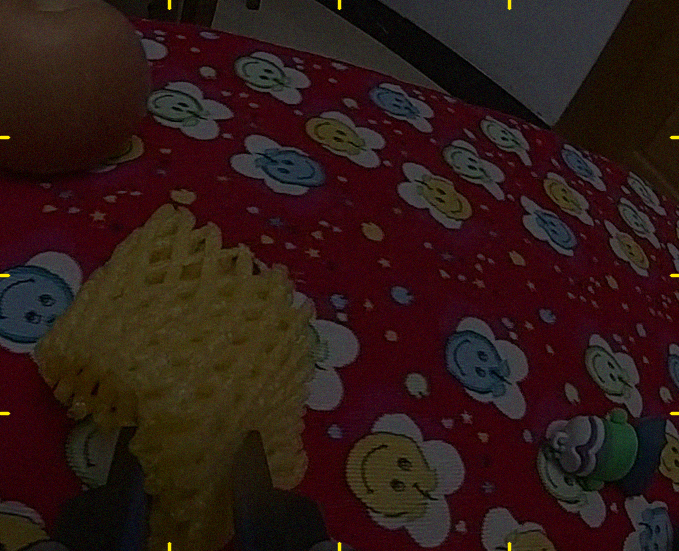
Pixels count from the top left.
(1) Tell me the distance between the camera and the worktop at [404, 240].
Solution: around 0.229 meters
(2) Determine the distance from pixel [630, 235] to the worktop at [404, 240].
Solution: around 0.190 meters
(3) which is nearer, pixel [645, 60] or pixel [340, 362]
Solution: pixel [340, 362]
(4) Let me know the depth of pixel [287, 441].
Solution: around 0.131 meters
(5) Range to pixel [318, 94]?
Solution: around 0.284 meters
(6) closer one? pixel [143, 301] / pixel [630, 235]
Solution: pixel [143, 301]
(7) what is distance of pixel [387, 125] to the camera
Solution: around 0.286 meters
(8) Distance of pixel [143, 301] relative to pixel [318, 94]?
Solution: around 0.197 meters
